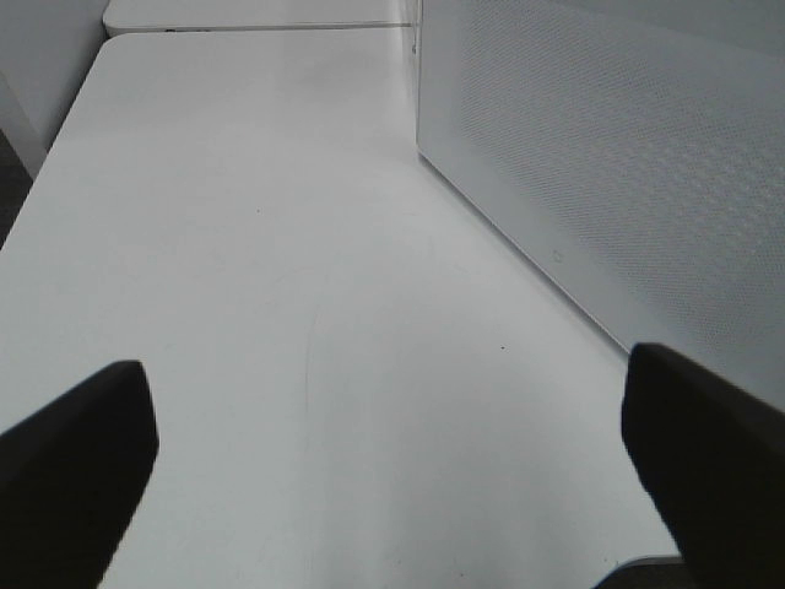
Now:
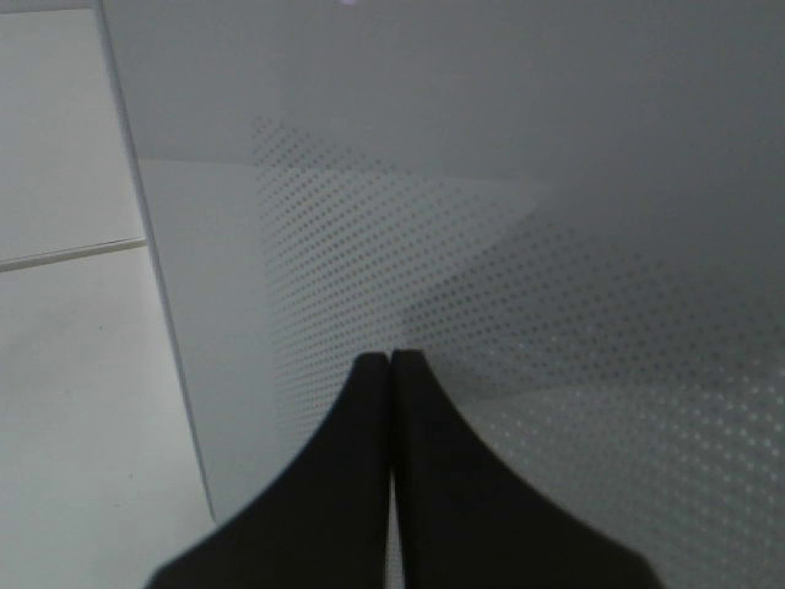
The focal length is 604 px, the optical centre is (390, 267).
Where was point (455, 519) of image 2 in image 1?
on the gripper
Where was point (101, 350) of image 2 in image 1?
[373, 71]
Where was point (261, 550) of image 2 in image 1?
on the gripper
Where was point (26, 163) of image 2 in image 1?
out of view
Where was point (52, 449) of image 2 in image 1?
[350, 108]
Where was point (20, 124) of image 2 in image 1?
out of view
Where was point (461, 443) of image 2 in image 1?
on the gripper
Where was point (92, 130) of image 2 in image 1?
out of view
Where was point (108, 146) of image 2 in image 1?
out of view
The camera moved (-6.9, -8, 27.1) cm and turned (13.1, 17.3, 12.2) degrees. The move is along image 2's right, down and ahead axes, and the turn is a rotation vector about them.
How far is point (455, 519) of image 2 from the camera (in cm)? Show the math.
In image 1: it moves with the camera, so can't triangulate
Depth by eye ≈ 6.5 cm
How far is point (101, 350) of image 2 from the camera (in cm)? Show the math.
In image 1: (373, 71)
Lens distortion: small
Without the rotation = (373, 71) rotated by (-13.1, -17.3, -12.2) degrees = (161, 236)
Disparity in y = 236 − 350 = -114 px
Pixels from centre = 236 − 267 = -31 px
Depth = (focal length × move down − pixels from centre × move ahead) / disparity = (604 × (-8) − (-31) × 27.1) / (-114) = (-4832 − (-840.1)) / (-114) = -3991.9 / (-114) = 35.0 cm
